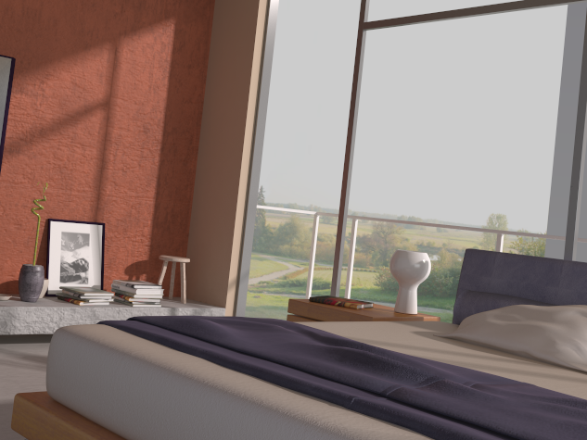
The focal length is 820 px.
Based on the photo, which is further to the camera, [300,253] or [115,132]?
[300,253]

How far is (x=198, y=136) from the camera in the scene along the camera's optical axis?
6.73 metres

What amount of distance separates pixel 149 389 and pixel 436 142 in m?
21.8

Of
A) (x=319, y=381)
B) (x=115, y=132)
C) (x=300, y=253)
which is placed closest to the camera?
(x=319, y=381)

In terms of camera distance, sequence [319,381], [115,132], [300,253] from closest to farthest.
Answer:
[319,381], [115,132], [300,253]

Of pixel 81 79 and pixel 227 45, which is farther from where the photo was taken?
pixel 227 45

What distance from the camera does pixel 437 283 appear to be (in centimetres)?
2360

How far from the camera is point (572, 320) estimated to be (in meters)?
3.35

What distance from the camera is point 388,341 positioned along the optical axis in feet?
11.0

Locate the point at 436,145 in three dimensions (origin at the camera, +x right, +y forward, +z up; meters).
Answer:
(4.07, 23.56, 2.12)

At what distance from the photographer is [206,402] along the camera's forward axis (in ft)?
7.11

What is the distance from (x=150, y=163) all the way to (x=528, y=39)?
19565mm

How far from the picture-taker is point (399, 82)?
23.5m

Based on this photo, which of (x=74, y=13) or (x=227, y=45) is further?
(x=227, y=45)

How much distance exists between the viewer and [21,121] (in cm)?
568

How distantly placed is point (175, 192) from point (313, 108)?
55.9 feet

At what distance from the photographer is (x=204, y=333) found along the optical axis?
2812mm

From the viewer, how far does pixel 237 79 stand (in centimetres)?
644

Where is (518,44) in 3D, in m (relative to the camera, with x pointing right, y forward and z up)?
(6.49, 23.69, 5.05)

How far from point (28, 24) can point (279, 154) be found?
17698 millimetres

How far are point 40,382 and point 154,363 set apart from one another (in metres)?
2.26

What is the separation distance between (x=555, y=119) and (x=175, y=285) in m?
19.4

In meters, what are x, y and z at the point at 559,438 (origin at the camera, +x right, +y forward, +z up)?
(0.59, 1.88, -0.49)
